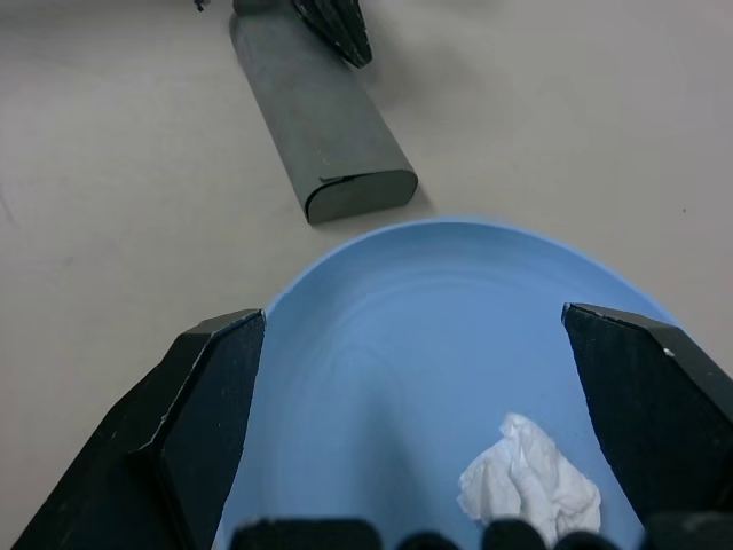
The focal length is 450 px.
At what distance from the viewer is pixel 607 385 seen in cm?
8.1

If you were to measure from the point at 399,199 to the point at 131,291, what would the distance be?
0.111 meters

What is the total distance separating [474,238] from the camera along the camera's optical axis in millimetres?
176

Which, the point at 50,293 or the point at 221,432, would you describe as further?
the point at 50,293

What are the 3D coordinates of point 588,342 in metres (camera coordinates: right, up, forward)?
(0.045, -0.013, 0.088)

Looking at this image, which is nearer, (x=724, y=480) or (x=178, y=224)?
(x=724, y=480)

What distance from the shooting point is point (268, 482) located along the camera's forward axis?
11.7 cm

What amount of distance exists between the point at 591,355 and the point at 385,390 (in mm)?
72

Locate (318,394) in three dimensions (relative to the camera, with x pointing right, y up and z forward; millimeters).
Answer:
(-13, -37, 139)

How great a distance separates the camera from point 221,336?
0.074m

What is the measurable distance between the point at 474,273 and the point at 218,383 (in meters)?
0.127

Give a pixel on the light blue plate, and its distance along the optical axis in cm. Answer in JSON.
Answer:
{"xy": [412, 334], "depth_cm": 15.9}

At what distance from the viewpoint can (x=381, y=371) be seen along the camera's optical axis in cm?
14.9

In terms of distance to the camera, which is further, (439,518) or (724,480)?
(439,518)

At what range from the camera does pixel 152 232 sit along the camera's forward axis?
170mm

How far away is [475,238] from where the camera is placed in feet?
0.578

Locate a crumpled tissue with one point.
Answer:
(530,480)

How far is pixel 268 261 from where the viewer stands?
0.565 feet
